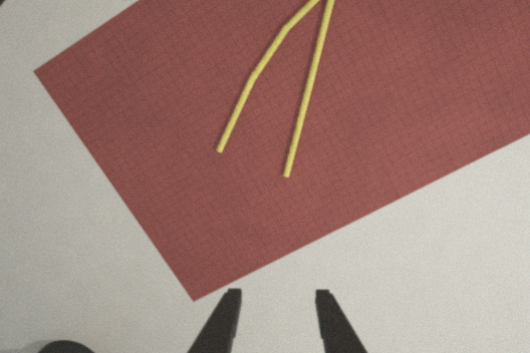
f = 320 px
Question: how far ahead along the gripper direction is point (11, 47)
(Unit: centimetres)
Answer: 23.6cm.

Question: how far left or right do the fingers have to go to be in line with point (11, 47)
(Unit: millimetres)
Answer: Left 275mm.

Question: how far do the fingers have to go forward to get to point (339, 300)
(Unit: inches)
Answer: 8.9in.

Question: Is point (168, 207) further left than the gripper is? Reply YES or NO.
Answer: YES.

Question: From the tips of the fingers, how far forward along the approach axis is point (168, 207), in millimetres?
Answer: 230mm.

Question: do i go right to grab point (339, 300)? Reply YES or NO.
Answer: YES.

